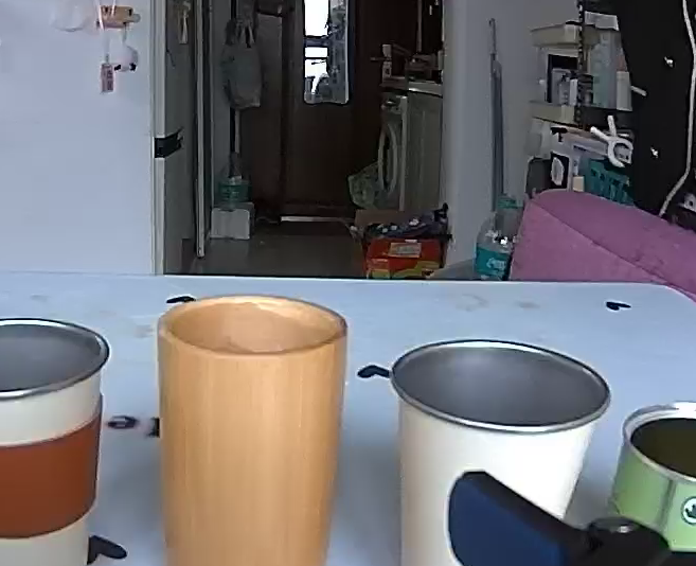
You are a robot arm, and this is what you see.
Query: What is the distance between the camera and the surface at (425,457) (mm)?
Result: 272 millimeters.
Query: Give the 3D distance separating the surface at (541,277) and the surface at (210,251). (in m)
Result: 2.842 meters.
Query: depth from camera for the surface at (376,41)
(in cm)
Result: 448.4 centimeters.
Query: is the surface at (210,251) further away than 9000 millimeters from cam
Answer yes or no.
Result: No.
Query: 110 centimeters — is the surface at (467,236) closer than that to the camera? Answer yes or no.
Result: No.
